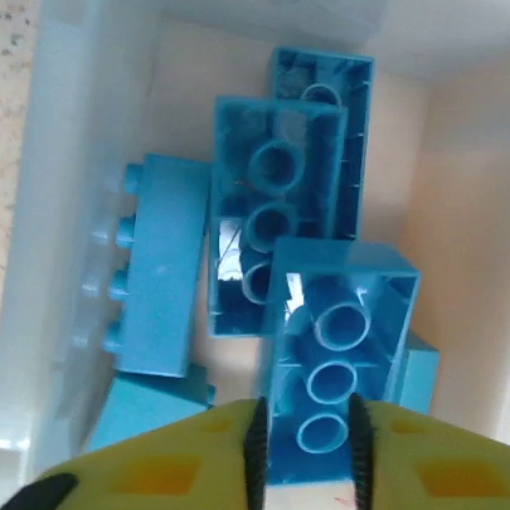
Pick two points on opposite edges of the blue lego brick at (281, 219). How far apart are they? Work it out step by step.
Actual size ≈ 3.4 cm
Opposite edges: (210, 216), (334, 222)
Apparent size = √((334 - 210)² + (222 - 216)²) = 124 px
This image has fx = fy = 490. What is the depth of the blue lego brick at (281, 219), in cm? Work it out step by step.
Distance = focal length × actual size / apparent size = 490 × 3.4 / 124 = 13.4 cm
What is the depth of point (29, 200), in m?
0.092
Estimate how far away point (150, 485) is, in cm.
6.6
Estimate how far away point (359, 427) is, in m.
0.077
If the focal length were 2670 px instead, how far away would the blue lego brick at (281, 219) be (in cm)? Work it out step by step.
Distance = focal length × actual size / apparent size = 2670 × 3.4 / 124 = 73.2 cm
